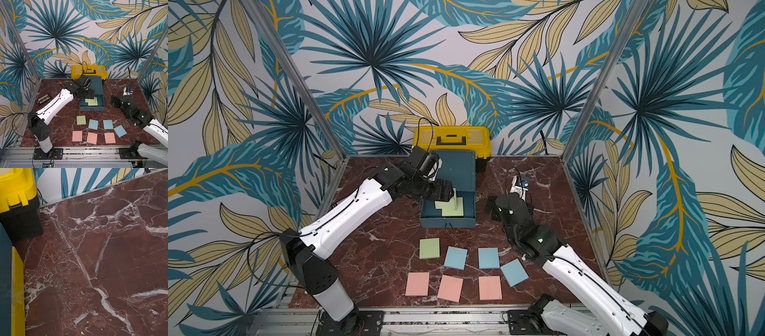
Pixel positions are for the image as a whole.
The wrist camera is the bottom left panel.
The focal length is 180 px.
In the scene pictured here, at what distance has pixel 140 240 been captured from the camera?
47.2 centimetres

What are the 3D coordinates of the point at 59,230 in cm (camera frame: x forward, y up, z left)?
(50.9, 5.7, 7.3)

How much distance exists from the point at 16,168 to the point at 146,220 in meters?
0.33

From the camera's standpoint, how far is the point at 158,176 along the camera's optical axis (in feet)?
1.96

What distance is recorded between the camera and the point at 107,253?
458 mm

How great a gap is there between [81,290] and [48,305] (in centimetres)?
7.9

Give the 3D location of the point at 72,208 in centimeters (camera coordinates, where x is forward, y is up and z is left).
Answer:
(55.5, 12.2, 4.0)

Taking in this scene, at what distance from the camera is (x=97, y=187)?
62.4 centimetres

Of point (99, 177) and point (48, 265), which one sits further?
point (99, 177)

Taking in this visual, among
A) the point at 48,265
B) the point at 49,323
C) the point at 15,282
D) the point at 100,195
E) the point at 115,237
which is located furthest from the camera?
the point at 100,195

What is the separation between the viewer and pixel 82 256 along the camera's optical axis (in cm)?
45.6

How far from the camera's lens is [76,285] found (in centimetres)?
41.5

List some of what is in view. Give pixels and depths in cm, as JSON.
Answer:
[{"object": "yellow drawers", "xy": [17, 307], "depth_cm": 33.1}]

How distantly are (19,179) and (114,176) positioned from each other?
34.5 centimetres

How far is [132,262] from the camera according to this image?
1.445ft

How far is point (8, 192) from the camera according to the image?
1.184ft

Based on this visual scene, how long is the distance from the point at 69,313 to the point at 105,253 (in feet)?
0.52

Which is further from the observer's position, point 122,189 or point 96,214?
point 122,189
